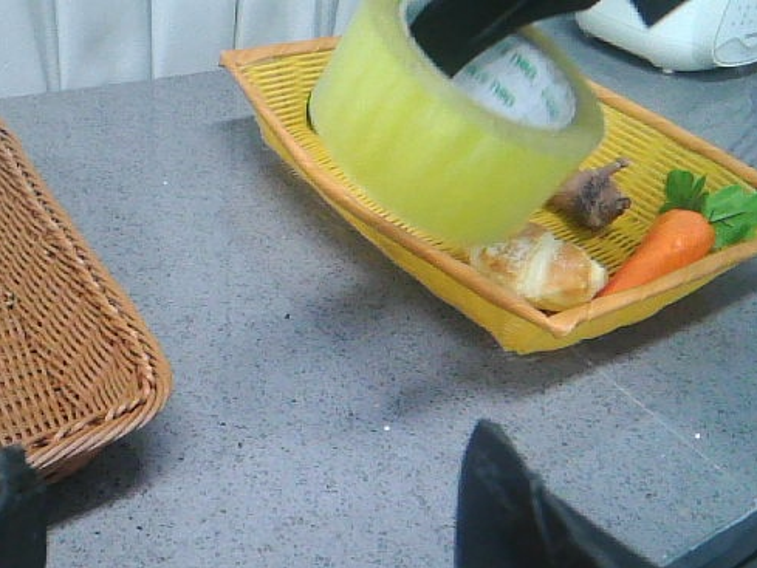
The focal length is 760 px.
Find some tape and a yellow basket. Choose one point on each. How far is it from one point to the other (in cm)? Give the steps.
Tape: pixel (460, 155), depth ~ 26.3 cm
Yellow basket: pixel (277, 76), depth ~ 65.0 cm
Offset across the image ~ 17.0 cm
Depth offset = 65.0 - 26.3 = 38.7 cm
Straight-line distance = sqrt(offset across the image**2 + depth offset**2) = sqrt(17.0**2 + 38.7**2) = 42.3 cm
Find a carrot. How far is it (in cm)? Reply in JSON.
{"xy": [697, 223], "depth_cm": 52.8}
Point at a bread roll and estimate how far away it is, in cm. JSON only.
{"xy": [545, 270], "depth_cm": 47.0}
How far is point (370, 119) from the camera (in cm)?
27.3
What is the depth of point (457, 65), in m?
0.320
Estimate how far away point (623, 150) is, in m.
0.623
